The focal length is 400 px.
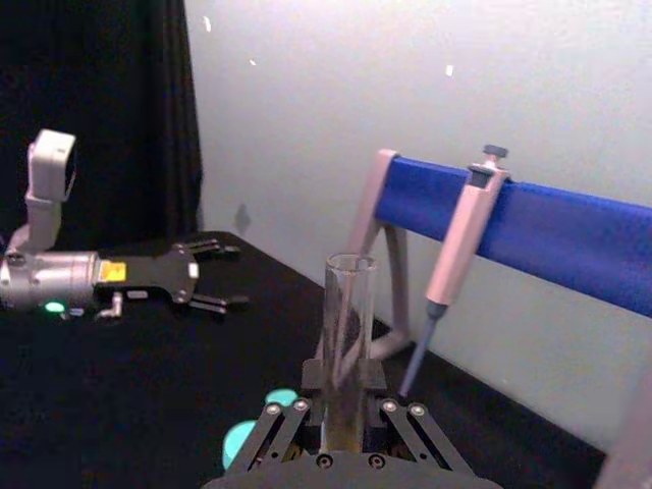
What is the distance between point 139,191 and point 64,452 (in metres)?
0.749

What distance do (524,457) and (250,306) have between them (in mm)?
418

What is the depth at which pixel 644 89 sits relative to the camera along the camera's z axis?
13.18 inches

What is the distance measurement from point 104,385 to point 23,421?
0.075 m

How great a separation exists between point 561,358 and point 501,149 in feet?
0.834

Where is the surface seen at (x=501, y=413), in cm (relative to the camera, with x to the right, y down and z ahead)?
(20.1, 19.0, 44.9)

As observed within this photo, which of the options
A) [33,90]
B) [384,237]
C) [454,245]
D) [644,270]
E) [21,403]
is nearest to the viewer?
[644,270]

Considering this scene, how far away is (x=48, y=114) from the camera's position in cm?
83.8

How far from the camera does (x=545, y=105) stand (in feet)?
1.294

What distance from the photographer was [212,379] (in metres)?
0.471

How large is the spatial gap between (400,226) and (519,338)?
0.661 ft

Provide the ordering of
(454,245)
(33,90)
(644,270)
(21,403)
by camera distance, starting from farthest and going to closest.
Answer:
(33,90)
(21,403)
(454,245)
(644,270)

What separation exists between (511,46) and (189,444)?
50.9 centimetres

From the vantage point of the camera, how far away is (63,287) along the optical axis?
0.379 metres

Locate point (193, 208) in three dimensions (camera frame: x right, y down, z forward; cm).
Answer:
(-34.1, -9.5, 105.0)

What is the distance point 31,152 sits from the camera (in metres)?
0.294

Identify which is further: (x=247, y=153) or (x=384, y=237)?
(x=247, y=153)

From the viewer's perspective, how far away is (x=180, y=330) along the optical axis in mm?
563

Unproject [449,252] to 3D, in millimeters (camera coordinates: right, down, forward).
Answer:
(104, 6, 330)

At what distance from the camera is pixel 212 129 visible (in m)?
0.939

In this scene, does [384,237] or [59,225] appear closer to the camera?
[59,225]

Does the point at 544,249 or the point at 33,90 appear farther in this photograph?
the point at 33,90

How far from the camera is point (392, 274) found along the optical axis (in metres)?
0.511
